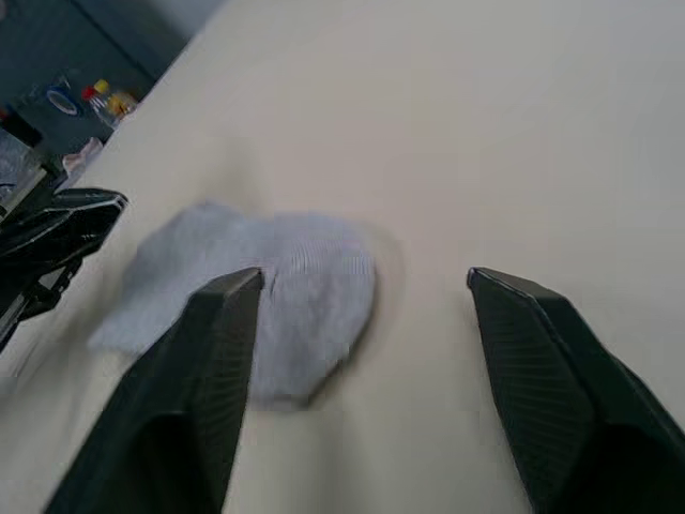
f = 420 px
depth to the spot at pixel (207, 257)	21.6 cm.
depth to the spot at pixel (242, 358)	8.3 cm.
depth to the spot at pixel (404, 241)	15.8 cm.
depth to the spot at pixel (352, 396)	13.2 cm.
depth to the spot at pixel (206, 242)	22.6 cm.
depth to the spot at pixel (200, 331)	6.8 cm.
